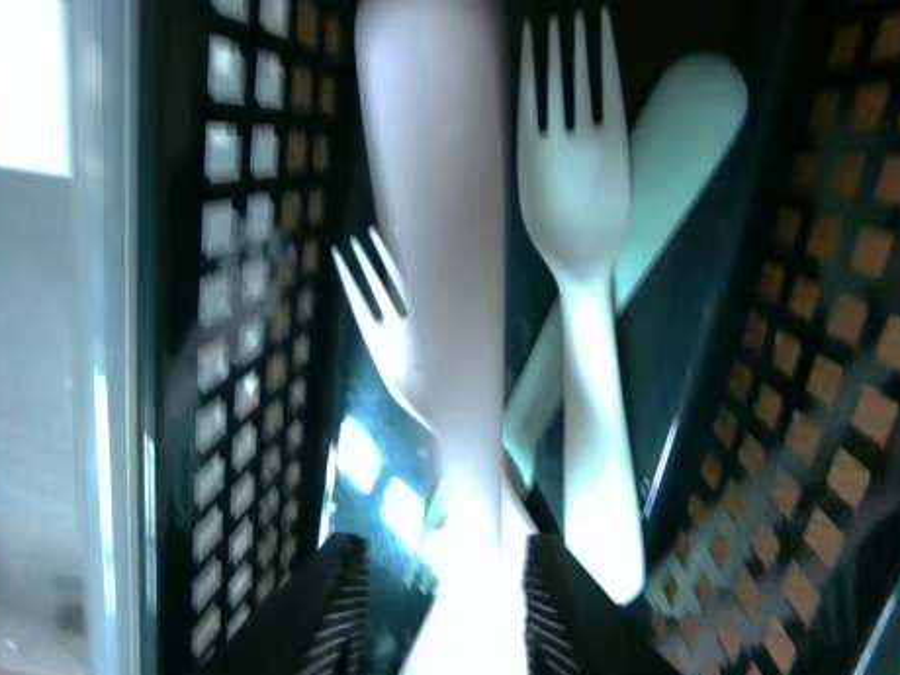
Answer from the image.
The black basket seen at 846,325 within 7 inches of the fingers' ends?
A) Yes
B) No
A) Yes
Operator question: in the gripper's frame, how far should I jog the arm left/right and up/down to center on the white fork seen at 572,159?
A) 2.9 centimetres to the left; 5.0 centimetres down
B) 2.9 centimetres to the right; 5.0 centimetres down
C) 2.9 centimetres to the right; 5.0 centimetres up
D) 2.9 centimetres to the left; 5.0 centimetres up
C) 2.9 centimetres to the right; 5.0 centimetres up
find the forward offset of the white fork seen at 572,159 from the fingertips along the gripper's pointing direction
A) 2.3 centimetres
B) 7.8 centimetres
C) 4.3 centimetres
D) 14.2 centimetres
B) 7.8 centimetres
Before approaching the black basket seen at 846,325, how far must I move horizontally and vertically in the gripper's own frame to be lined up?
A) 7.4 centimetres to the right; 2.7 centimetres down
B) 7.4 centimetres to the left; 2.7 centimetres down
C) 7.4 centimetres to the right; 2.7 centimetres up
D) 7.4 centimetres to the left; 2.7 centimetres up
C) 7.4 centimetres to the right; 2.7 centimetres up
